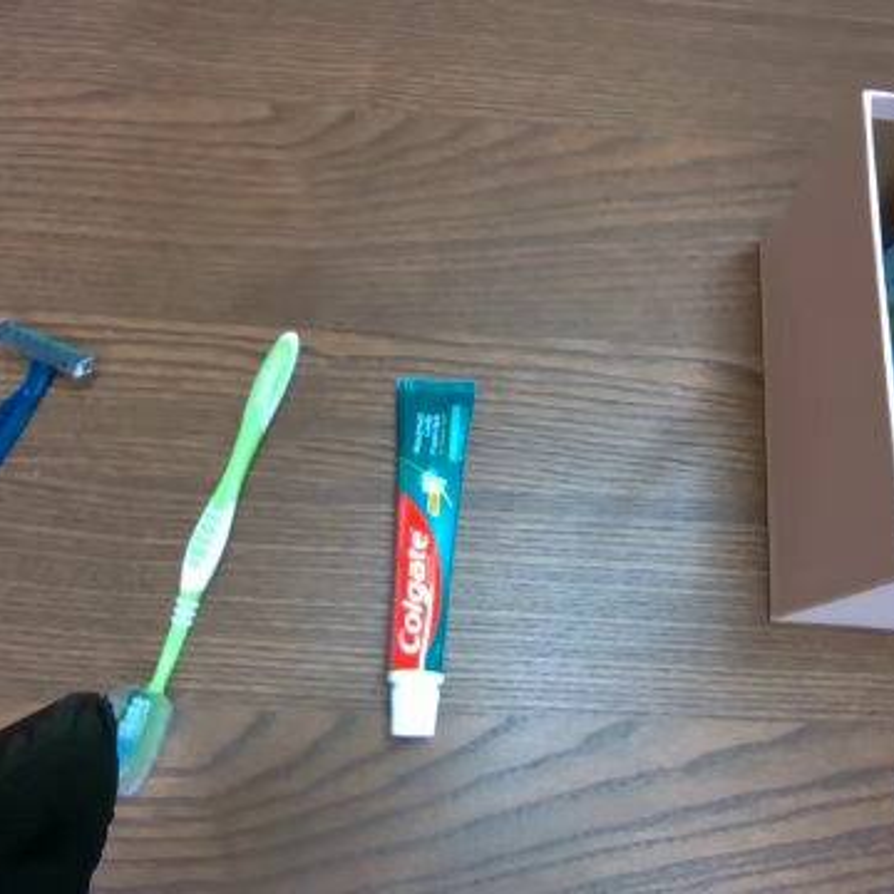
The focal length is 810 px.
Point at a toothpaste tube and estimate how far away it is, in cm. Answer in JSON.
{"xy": [433, 401], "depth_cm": 34.3}
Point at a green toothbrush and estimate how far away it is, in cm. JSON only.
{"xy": [142, 706], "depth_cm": 29.6}
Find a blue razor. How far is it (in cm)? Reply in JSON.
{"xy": [53, 358], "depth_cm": 32.9}
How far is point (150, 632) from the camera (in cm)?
30.9
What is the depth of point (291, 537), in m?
0.33
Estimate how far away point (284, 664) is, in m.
0.31
